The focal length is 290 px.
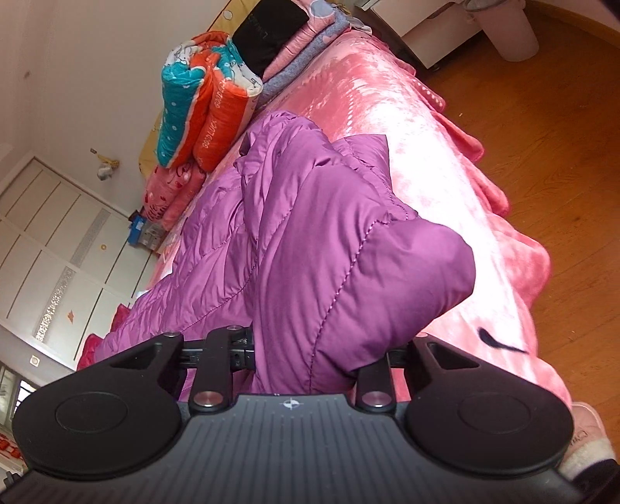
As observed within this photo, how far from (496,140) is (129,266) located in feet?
9.34

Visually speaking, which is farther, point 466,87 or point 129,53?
point 129,53

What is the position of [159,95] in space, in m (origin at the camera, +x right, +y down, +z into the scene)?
(-0.929, -1.045, 1.556)

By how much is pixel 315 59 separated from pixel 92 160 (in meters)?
2.10

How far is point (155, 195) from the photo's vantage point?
5.065 ft

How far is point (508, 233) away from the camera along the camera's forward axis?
220 millimetres

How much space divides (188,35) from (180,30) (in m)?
0.07

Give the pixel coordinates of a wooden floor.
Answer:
(543,154)

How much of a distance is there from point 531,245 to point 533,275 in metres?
0.03

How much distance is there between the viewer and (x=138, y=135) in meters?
1.80

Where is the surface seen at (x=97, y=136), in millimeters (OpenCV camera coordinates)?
(-1629, -937, 1779)

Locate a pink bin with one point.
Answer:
(508, 30)

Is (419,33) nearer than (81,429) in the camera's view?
No

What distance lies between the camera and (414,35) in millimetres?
887

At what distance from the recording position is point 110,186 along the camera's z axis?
2.18m

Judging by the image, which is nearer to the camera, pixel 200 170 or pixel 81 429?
pixel 81 429

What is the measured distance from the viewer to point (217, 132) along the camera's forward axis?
1158 millimetres

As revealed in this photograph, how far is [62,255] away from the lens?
1988 millimetres

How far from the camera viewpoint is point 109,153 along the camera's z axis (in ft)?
6.28
